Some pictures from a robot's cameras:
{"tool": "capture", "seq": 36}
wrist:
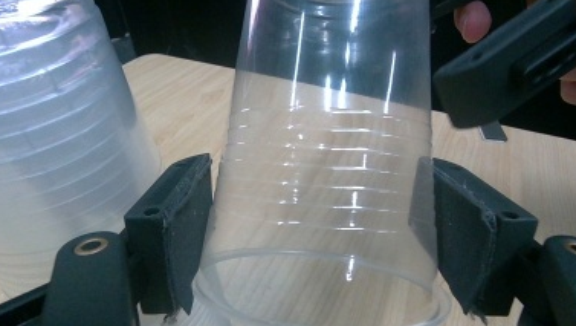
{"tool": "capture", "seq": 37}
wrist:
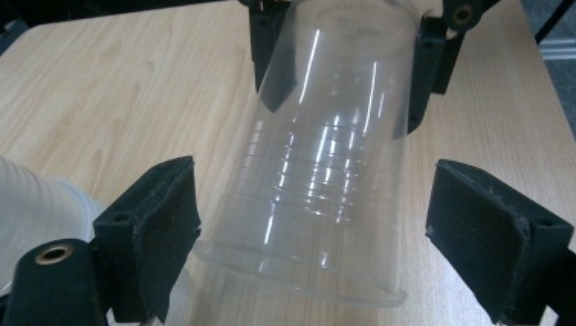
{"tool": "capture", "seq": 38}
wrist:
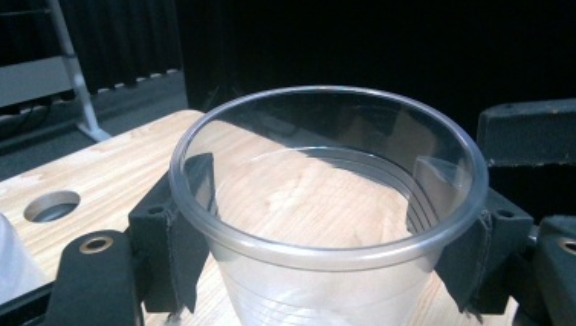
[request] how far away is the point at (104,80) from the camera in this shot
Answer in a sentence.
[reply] In camera coordinates, the point at (104,80) has a depth of 2.078 m.
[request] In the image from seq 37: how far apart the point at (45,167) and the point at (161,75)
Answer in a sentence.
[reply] The estimated distance from the point at (161,75) to the point at (45,167) is 0.135 m.
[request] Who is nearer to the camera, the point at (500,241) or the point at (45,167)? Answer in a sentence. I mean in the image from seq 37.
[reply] Of the point at (500,241) and the point at (45,167), the camera is closer to the point at (500,241).
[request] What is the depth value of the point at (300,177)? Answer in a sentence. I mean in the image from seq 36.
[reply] From where the picture was taken, the point at (300,177) is about 0.074 m away.
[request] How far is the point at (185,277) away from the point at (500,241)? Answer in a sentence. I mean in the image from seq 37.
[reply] The point at (500,241) lies at a distance from the point at (185,277) of about 0.172 m.
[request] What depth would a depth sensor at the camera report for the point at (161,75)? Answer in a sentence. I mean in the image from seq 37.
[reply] In camera coordinates, the point at (161,75) has a depth of 0.334 m.
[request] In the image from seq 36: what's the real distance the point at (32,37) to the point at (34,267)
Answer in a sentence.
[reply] A straight line from the point at (32,37) to the point at (34,267) would be 0.062 m long.
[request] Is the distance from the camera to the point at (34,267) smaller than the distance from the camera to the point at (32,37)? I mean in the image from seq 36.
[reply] Nope
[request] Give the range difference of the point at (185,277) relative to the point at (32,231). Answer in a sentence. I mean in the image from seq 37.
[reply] The distance from the camera to the point at (185,277) exceeds that to the point at (32,231) by 0.089 m.
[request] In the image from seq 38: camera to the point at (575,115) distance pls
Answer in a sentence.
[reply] The estimated depth of the point at (575,115) from the camera is 0.120 m.
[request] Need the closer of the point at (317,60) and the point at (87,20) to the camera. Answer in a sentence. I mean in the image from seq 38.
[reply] Weighing the point at (317,60) against the point at (87,20) for camera distance, the nearer is the point at (317,60).
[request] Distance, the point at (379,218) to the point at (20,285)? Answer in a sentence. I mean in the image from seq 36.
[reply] The point at (379,218) and the point at (20,285) are 0.100 m apart.
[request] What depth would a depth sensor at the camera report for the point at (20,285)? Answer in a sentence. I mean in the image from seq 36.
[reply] Judging by eye, the point at (20,285) is 0.091 m from the camera.
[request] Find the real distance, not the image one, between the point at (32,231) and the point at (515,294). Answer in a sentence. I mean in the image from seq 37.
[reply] The real-world distance between the point at (32,231) and the point at (515,294) is approximately 0.137 m.
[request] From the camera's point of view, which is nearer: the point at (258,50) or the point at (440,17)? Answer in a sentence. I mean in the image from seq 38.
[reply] Looking at the point at (258,50) and the point at (440,17), the camera sits closer to the point at (440,17).
